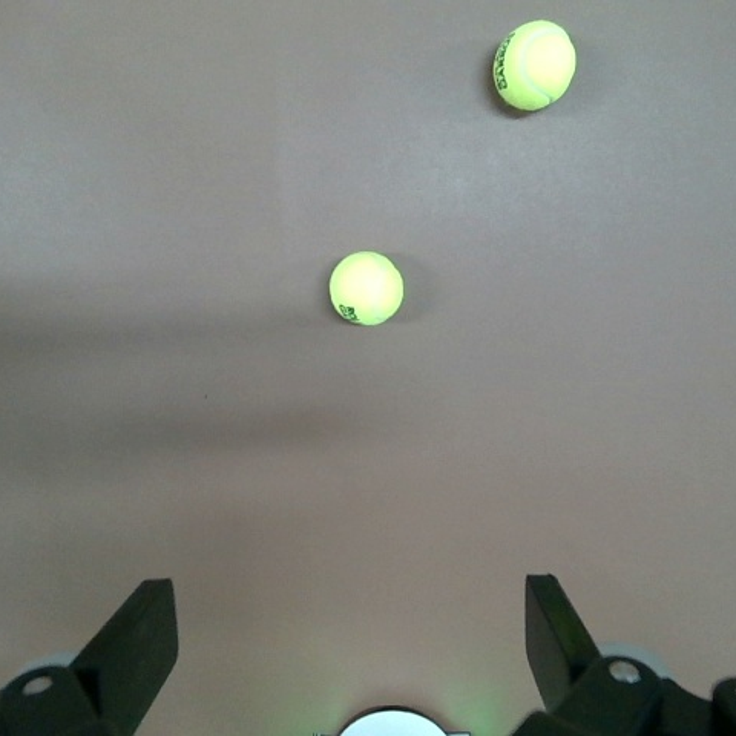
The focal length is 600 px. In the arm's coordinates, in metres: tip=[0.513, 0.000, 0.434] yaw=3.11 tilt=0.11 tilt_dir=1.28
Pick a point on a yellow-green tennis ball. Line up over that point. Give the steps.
Yellow-green tennis ball: at (367, 282)
Spot straight below the gripper: (386, 333)
Gap right in the image: about -0.016 m
Gap up in the image: about 0.055 m
Image right, in the arm's axes = (cos(yaw), sin(yaw)) = (cos(3.11), sin(3.11)) = (-1.000, 0.032)
Image up, in the arm's axes = (-sin(yaw), cos(yaw)) = (-0.032, -1.000)
Move = gap right * image right + gap up * image up = -0.016 * (-1.000, 0.032) + 0.055 * (-0.032, -1.000) = (0.014, -0.056) m
Target = tip + move = (0.513, 0.000) + (0.014, -0.056) = (0.527, -0.056) m
Distance to move = sqrt(0.014^2 + (-0.056)^2) = 0.058 m
Lined up before the move (within 0.02 m)? 0.058 >= 0.02, so no
